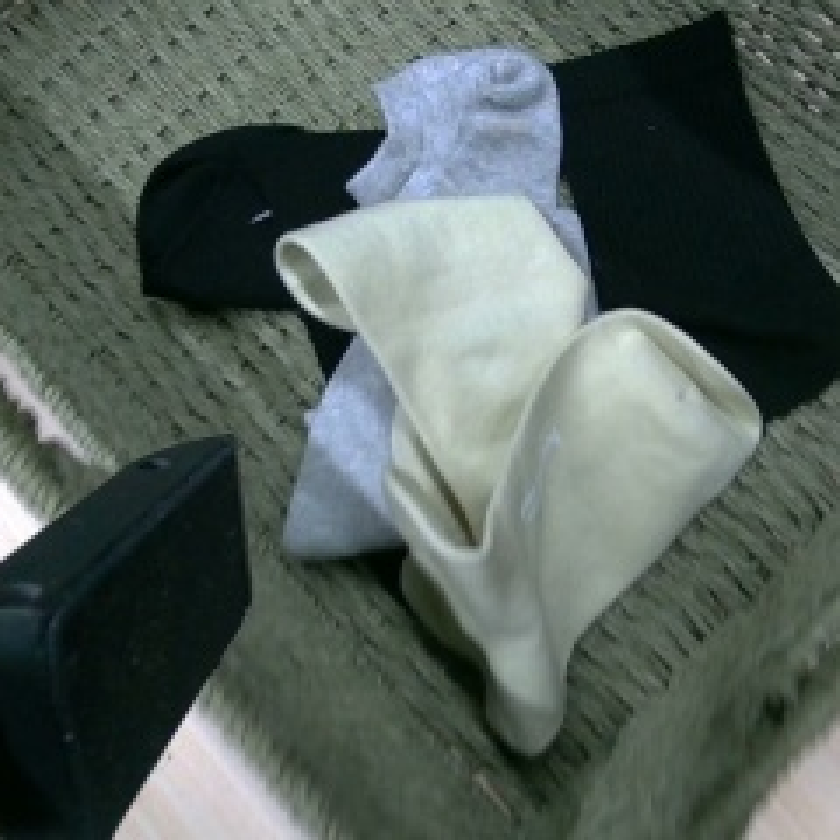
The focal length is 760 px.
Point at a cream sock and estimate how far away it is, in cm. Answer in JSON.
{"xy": [638, 428], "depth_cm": 23.9}
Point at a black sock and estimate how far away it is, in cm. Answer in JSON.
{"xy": [701, 253], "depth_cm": 26.5}
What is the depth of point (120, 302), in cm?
28.7
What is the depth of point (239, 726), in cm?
13.9
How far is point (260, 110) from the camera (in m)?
0.300
